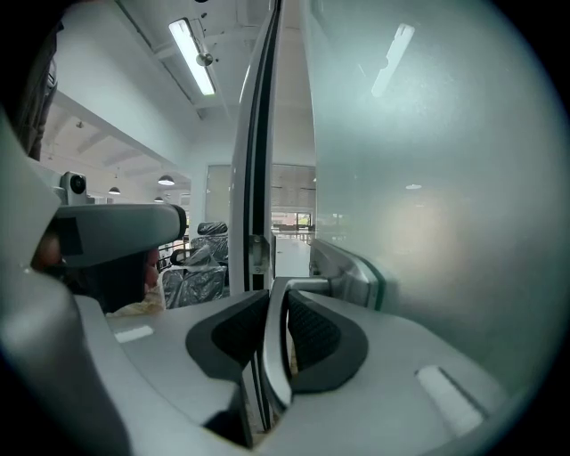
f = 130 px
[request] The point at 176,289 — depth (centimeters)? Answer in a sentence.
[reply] The range from the camera to the point at 176,289 is 94.9 cm.
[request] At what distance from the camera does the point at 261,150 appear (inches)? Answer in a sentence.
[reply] The point at 261,150 is at a depth of 9.9 in.
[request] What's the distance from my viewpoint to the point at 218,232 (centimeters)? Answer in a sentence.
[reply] Measured from the camera, the point at 218,232 is 162.3 cm away.
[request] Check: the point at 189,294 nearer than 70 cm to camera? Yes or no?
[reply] No.
